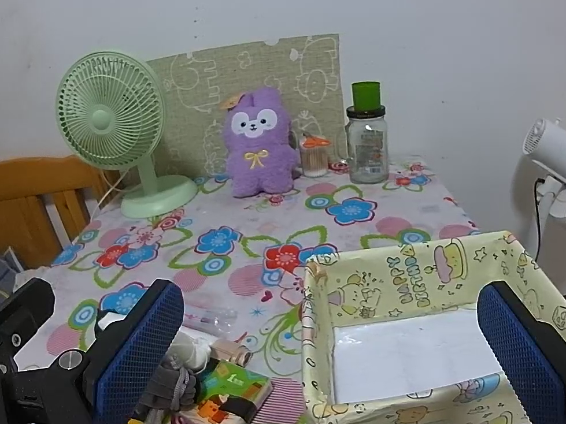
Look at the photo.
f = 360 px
how wide the purple plush toy is? Roughly is fine. Don't use digits.

Twelve centimetres

From where this photo was taken, how far away is the purple plush toy? Roughly is fine. Don't use digits.

Sixty-five centimetres

Estimate depth: the green fan. Roughly is fine. Don't use digits.

Forty-nine centimetres

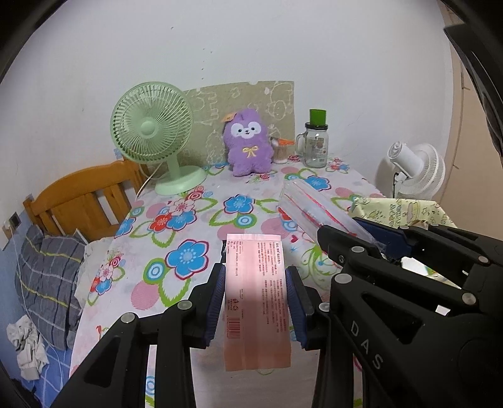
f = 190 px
From where this photo was taken, how far away is the pink packet? Roughly is fine. Don't use digits.

Ten centimetres

Estimate depth: the purple plush toy. Roughly is fine. Don't use digits.

Fifty-three centimetres

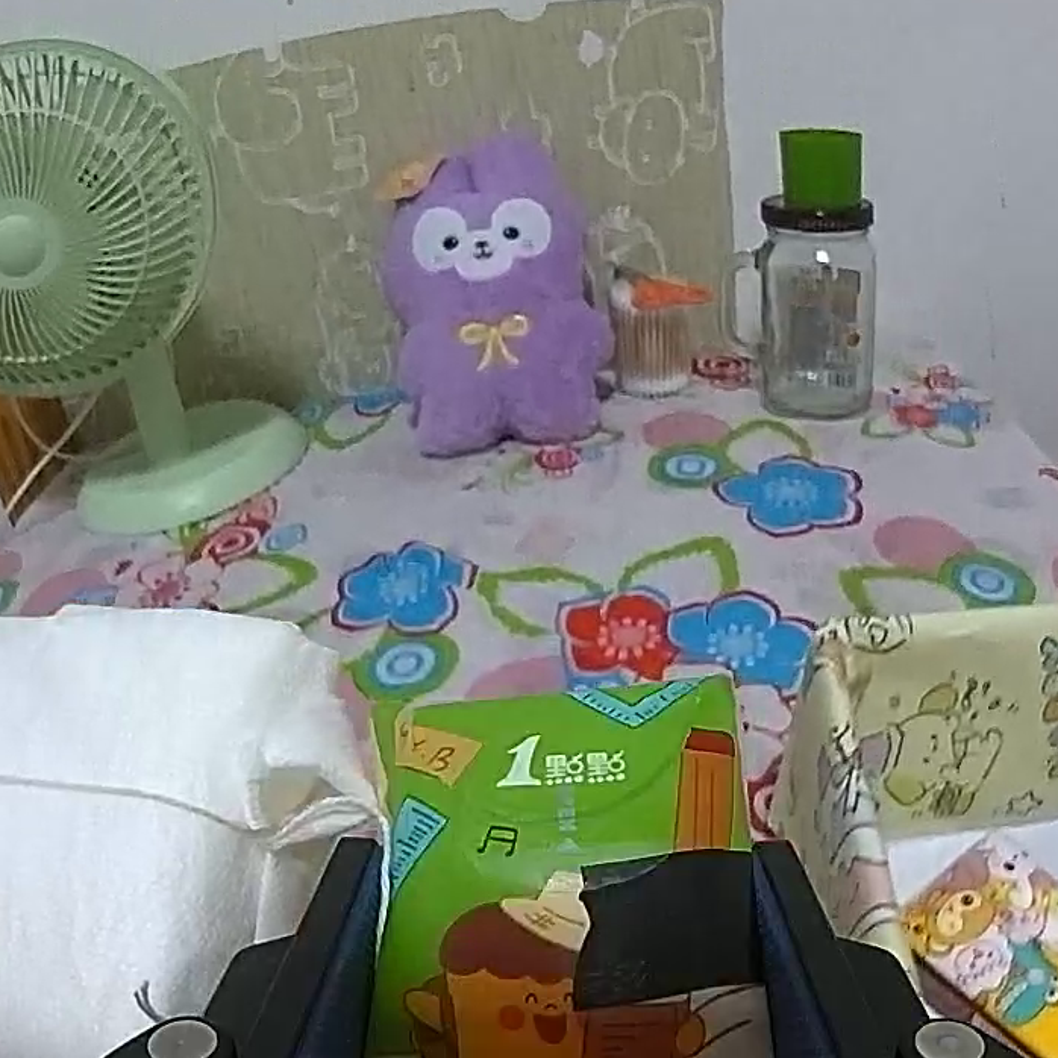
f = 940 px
From where this photo was taken, how far away is the green fan? Roughly is fine. Don't use digits.

Forty centimetres

Estimate depth: the purple plush. Roughly is fine. Don't use digits.

Fifty-six centimetres

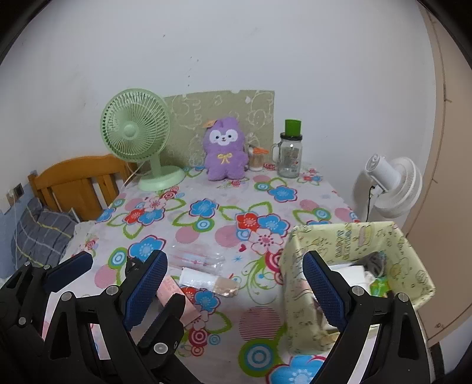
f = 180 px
From where this photo was taken, how far away is the purple plush toy? Roughly is fine. Don't use digits.

Fifty-five centimetres

